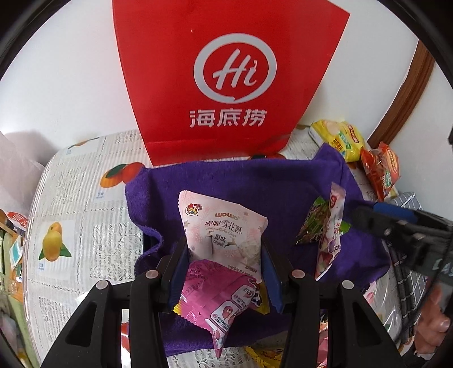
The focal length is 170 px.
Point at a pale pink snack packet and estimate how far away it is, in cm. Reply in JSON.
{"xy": [223, 226], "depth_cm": 10.5}
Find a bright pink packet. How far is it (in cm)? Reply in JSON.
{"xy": [218, 300], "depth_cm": 11.3}
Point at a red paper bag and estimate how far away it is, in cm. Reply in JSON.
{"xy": [226, 70], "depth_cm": 13.7}
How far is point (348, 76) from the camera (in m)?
0.247
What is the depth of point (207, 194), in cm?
22.5
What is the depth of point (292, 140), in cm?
33.3
